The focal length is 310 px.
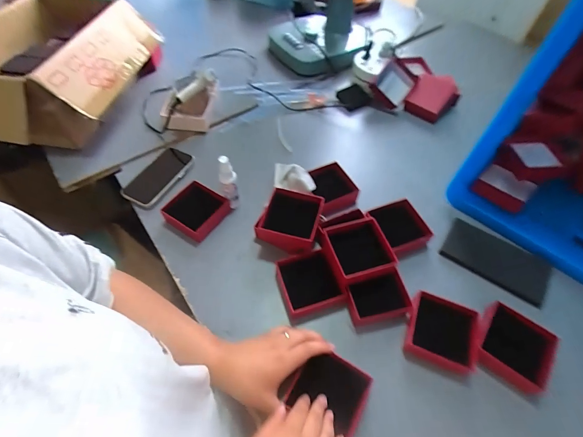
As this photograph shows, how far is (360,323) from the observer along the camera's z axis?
17.74 inches

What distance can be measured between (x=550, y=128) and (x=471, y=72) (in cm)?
54.9

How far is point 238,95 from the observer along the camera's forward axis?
0.793m

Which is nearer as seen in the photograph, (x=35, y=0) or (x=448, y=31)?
(x=35, y=0)

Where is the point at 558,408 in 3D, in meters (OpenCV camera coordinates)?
(0.412, 0.293, 0.474)

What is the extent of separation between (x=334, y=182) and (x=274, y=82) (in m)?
0.394

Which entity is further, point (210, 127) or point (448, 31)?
point (448, 31)

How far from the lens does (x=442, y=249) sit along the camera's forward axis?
0.538 meters

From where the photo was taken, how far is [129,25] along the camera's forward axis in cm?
68.8

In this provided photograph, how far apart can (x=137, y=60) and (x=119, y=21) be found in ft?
0.260

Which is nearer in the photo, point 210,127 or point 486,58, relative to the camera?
point 210,127

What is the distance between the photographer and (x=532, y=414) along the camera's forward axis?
1.600 feet

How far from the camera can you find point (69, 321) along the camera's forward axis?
23.6 centimetres

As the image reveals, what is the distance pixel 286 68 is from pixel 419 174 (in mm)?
463

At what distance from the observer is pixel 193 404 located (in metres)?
0.306

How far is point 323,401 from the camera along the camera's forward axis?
15.36 inches

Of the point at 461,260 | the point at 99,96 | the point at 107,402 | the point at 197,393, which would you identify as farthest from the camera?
the point at 99,96

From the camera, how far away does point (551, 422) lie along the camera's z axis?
18.69 inches

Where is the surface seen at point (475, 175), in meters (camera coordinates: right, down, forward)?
(0.344, -0.081, 0.574)

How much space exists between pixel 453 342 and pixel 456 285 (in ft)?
0.318

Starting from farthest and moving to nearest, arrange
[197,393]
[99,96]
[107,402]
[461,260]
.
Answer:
[99,96], [461,260], [197,393], [107,402]

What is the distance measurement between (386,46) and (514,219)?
58.7 centimetres

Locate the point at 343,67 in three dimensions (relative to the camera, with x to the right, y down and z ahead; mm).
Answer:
(149, -431, 878)
